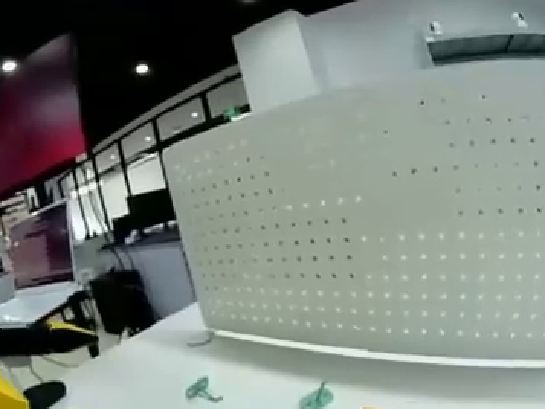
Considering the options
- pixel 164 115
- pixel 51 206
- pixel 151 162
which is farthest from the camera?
pixel 151 162

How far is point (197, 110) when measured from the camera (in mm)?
4208

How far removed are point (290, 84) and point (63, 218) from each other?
2388 mm

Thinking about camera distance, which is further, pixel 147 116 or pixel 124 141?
pixel 124 141

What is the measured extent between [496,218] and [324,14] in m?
3.023

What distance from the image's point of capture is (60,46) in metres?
0.593

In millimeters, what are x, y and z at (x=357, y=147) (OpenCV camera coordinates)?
(106, -73, 389)

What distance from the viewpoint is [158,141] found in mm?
4690

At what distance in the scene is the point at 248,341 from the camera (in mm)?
541

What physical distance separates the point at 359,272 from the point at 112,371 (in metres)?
0.464

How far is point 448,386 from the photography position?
1.018 feet

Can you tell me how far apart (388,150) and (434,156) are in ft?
0.185

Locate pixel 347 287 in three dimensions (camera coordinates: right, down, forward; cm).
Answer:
(10.5, 11.1, 42.7)

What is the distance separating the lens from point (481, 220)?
1.049 ft

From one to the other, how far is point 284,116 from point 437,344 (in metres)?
0.367

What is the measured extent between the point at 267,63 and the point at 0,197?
258.9 centimetres

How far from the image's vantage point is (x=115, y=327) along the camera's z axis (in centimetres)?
248.6

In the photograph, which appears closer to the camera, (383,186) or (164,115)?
(383,186)

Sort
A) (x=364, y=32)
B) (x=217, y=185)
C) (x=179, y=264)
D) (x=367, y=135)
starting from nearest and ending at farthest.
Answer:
(x=367, y=135)
(x=217, y=185)
(x=179, y=264)
(x=364, y=32)

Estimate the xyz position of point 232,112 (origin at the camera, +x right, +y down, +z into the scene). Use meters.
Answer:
(-0.463, -1.169, 3.924)

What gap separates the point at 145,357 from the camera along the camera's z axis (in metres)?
0.521

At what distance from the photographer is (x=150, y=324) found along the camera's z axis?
246.1 cm

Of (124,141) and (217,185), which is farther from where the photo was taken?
(124,141)
